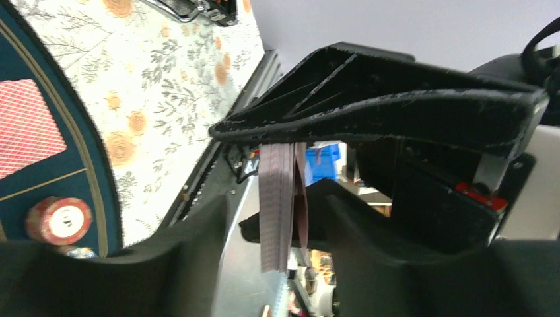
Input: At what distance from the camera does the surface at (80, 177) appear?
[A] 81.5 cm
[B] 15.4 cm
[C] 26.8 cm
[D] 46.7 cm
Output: [C] 26.8 cm
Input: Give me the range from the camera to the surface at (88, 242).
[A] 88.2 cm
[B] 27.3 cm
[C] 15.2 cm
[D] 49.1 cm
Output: [B] 27.3 cm
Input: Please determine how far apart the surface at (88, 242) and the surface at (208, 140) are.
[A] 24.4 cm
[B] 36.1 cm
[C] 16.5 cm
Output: [A] 24.4 cm
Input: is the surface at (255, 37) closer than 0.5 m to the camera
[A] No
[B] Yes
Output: [A] No
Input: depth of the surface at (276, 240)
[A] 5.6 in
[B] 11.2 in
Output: [A] 5.6 in
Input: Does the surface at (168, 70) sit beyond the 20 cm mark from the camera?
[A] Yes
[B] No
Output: [A] Yes
